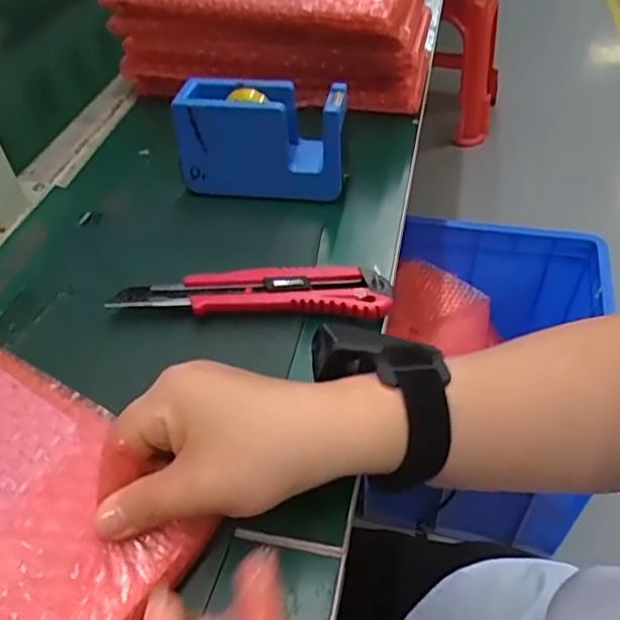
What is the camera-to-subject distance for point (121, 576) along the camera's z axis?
25.6 cm

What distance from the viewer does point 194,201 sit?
0.493 meters

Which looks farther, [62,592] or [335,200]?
[335,200]

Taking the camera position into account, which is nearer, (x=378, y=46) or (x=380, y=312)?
(x=380, y=312)

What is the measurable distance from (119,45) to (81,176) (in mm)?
153

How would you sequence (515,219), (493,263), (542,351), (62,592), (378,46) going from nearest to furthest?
(62,592), (542,351), (378,46), (493,263), (515,219)

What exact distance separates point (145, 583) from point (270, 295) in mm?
183

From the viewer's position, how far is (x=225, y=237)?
1.550ft

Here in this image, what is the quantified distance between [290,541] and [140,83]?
49.3 cm

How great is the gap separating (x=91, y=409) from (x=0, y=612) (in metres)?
0.115

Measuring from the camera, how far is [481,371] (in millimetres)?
303

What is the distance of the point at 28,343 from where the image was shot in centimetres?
39.1

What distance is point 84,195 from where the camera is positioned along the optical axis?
1.636 ft

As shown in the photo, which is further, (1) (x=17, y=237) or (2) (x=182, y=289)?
(1) (x=17, y=237)

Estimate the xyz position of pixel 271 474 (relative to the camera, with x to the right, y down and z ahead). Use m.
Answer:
(-0.017, 0.070, 0.253)

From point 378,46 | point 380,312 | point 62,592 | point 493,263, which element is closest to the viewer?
point 62,592

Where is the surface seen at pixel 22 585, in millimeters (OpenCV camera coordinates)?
(-116, 111, 239)

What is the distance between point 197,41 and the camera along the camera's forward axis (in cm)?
57.0

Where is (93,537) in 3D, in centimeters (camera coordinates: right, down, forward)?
(-9.5, 10.0, 26.0)

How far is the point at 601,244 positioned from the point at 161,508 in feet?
3.123

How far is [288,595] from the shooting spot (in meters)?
0.274

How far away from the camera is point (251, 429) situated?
0.253 meters

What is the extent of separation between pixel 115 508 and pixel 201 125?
11.60 inches
